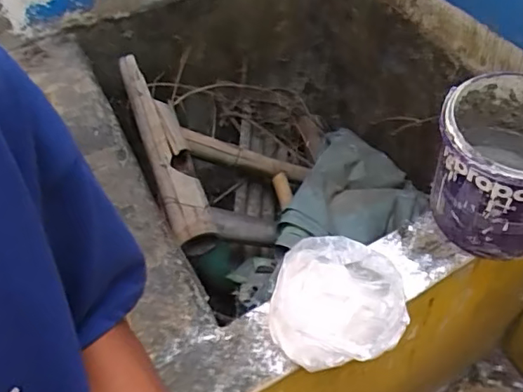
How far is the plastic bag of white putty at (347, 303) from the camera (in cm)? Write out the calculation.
Endpoints: (267, 317), (410, 318)
Physical span ≈ 16.9 cm
Span in the image = √((410 − 267)² + (318 − 317)²) = 143 px
Focal length ≈ 520 px
Depth = focal length × physical span / span in the image = 520 × 16.9 / 143 = 61.5 cm
